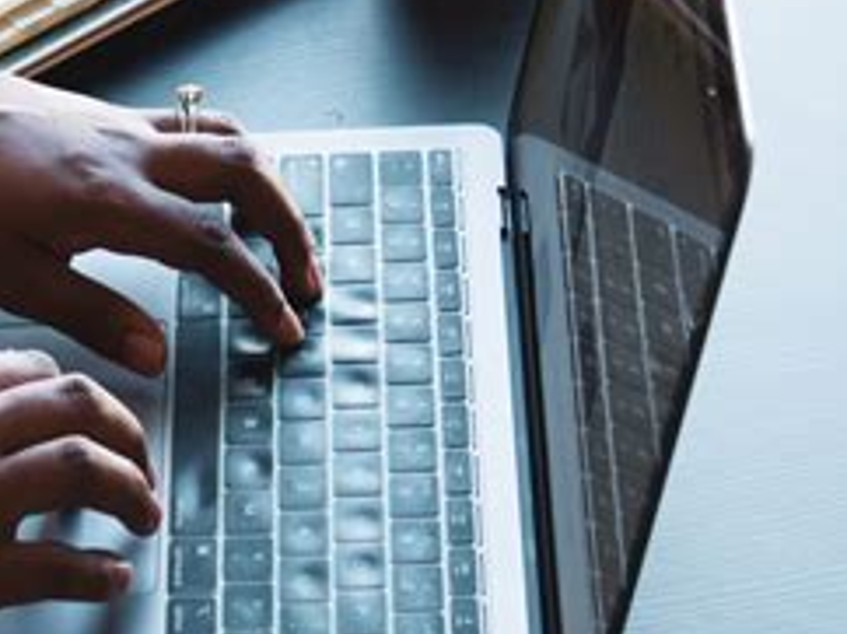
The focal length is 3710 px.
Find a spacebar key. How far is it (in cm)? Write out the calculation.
Location: (197, 429)
Edges: (194, 534), (197, 320)
Size in the image = √((197 - 194)² + (534 - 320)²) = 214 px
Real size ≈ 8.9 cm
Distance = focal length × real size / size in the image = 3710 × 8.9 / 214 = 154.3 cm
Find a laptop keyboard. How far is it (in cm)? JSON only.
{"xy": [330, 509], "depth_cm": 151.0}
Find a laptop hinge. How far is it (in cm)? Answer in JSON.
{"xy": [540, 474], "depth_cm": 151.1}
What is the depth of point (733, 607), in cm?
149.3
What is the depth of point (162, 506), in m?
1.52
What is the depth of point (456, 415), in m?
1.54
